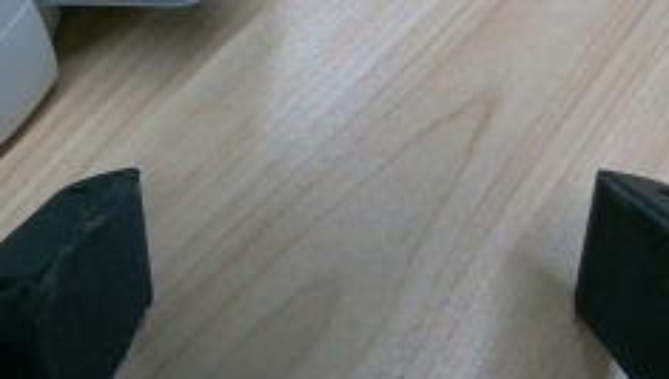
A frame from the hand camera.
Input: Report the depth value at the spot at pixel x=294, y=152. No need to be exact.
Output: ~117 mm.
Input: what is distance of the spot at pixel x=587, y=337 to the camera
No need to be exact.
Output: ~101 mm.
Input: how far is it the spot at pixel x=288, y=206 to the spot at pixel x=587, y=337
No need to be exact.
Output: ~55 mm.
Input: Measure how far the spot at pixel x=539, y=86 and the spot at pixel x=556, y=280 are from each other. No need to be exact.
Output: ~41 mm.
Input: In the actual world, the spot at pixel x=163, y=178 is how far from the spot at pixel x=294, y=152? No need to be exact.
Output: ~25 mm.
